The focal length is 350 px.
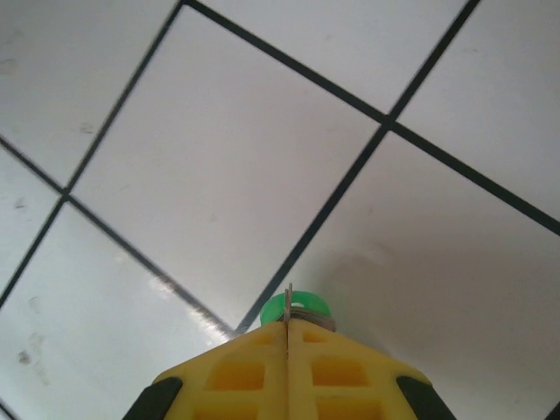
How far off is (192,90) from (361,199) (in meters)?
0.082

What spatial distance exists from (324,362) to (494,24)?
4.89 inches

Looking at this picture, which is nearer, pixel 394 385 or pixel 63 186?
pixel 394 385

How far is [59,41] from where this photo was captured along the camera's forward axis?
0.513ft

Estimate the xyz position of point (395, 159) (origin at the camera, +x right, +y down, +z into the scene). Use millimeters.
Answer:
(41, -19, 124)

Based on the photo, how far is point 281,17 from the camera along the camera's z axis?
0.134 meters

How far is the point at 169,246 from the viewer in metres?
0.143

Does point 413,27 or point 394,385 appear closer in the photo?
point 394,385

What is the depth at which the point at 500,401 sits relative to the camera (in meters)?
0.115

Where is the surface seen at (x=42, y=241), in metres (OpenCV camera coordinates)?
(-0.109, 0.013, 0.157)

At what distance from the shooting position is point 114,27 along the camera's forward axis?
0.493 feet

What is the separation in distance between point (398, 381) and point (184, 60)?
0.453ft

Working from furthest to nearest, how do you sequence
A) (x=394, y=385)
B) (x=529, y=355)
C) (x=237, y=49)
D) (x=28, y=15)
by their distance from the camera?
(x=28, y=15) > (x=237, y=49) > (x=529, y=355) > (x=394, y=385)

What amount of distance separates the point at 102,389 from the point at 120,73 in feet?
0.452

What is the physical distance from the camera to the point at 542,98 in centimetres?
11.4

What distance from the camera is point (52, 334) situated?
6.09 inches

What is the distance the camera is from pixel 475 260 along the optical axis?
0.118m
